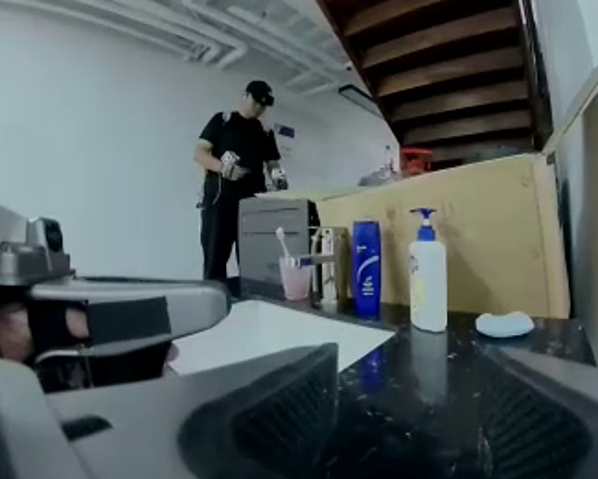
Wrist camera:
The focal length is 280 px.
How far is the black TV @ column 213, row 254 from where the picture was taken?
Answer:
not visible
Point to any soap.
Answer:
column 505, row 325
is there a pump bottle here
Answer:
yes
